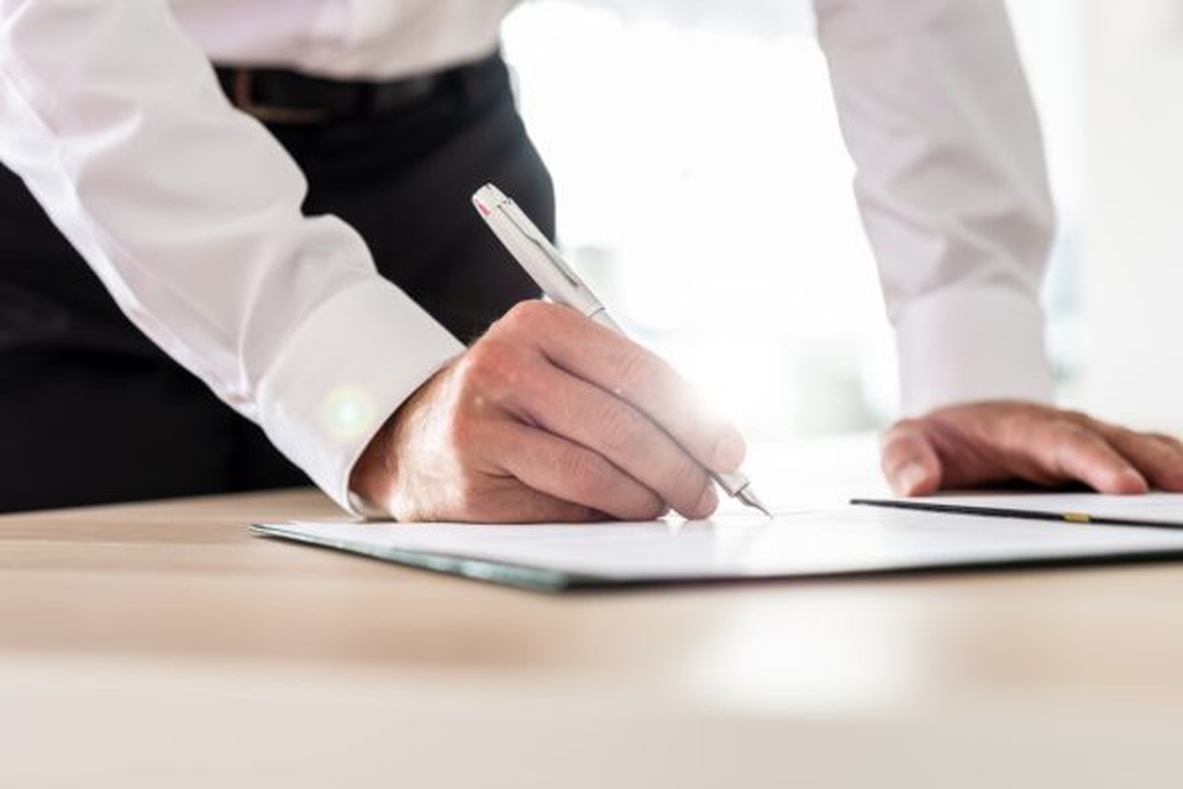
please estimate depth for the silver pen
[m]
0.661 m
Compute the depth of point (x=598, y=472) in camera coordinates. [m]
0.605 m
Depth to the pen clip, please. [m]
0.660 m
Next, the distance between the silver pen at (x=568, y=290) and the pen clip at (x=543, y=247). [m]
0.016 m
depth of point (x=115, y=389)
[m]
0.886 m
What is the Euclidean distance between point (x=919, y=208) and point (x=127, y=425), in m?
0.363 m
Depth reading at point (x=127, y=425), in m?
0.885 m
